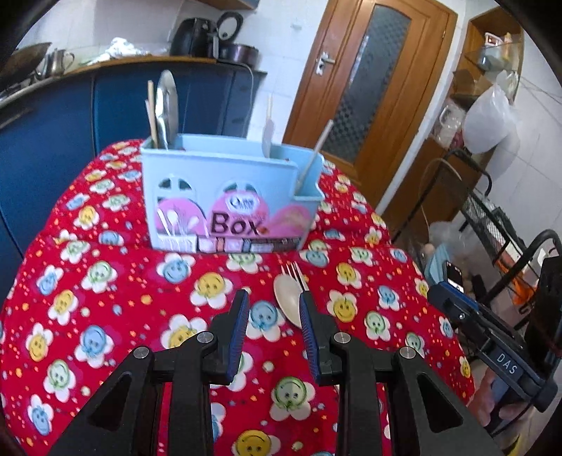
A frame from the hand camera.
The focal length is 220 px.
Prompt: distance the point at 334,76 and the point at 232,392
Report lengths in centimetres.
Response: 158.9 cm.

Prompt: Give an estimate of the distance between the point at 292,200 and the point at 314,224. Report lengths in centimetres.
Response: 11.4 cm.

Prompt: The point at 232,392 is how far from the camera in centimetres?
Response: 13.3 cm.

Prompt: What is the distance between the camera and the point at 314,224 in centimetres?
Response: 32.0 cm.

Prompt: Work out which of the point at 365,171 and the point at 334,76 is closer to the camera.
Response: The point at 334,76.

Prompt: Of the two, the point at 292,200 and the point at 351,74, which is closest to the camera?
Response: The point at 292,200.

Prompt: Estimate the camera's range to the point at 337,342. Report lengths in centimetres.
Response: 7.3 cm.

